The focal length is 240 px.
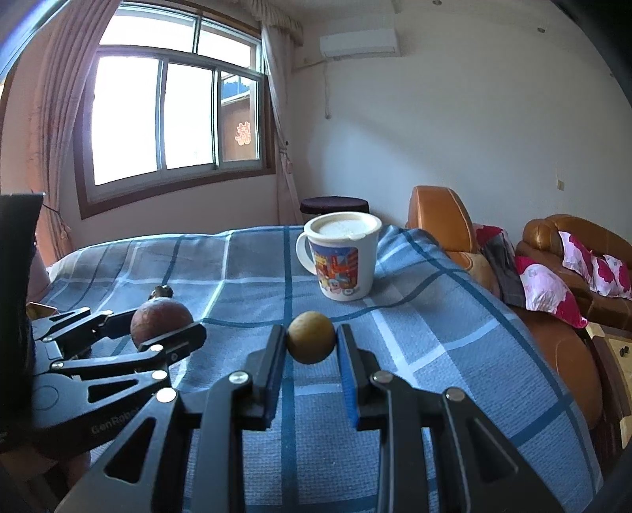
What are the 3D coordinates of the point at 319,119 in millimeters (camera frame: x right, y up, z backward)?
(118, 1591, -2191)

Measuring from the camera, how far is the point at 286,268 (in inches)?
14.98

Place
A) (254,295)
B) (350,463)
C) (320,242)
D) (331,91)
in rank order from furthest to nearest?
(331,91), (254,295), (320,242), (350,463)

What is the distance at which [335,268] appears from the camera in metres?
0.289

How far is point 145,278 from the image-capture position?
0.358m

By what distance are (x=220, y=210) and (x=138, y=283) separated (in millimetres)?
1584

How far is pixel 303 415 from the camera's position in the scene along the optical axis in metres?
0.160

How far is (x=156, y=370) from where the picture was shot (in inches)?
3.89

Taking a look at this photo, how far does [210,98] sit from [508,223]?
9.547ft

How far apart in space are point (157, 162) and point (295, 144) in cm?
159.5

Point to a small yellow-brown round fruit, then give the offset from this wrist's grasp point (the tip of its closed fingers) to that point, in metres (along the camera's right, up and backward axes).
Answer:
(311, 337), offset (0.000, 0.005, 0.017)

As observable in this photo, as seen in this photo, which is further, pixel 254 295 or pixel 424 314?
pixel 254 295

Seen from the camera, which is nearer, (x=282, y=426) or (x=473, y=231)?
(x=282, y=426)

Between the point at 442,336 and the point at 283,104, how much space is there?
2514 mm

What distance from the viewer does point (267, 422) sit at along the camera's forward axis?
6.7 cm

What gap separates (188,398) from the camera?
6.9 cm

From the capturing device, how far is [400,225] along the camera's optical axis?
2.300 metres

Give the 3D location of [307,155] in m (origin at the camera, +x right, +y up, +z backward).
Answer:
(-0.012, 1.250, -2.430)
